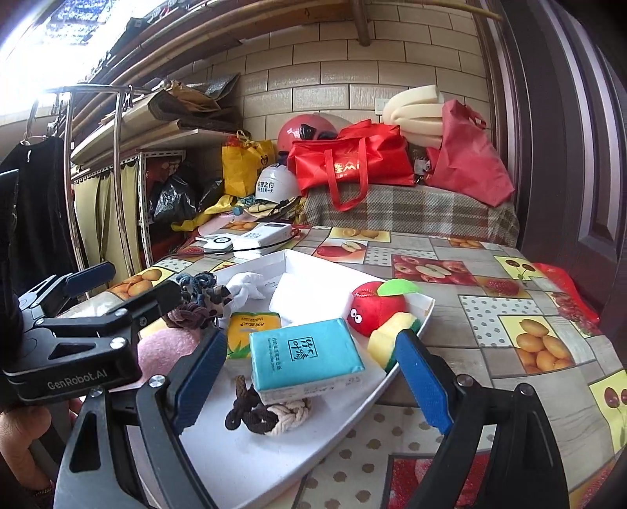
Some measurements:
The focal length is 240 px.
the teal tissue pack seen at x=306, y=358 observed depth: 15.4 centimetres
